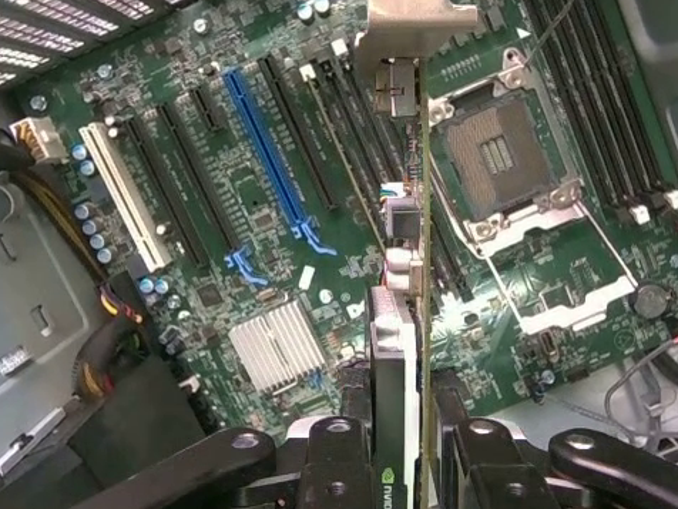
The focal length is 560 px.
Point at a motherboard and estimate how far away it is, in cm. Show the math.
Pixel: (235, 170)
Opposite edges: (109, 271), (642, 82)
Size in the image = sqrt((642 - 109)**2 + (271 - 82)**2) = 566 px
Physical size ~ 31.8 cm
Depth = focal length * physical size / size in the image = 560 * 31.8 / 566 = 31.5 cm
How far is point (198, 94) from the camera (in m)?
0.305
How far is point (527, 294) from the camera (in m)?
0.326
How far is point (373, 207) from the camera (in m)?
0.314
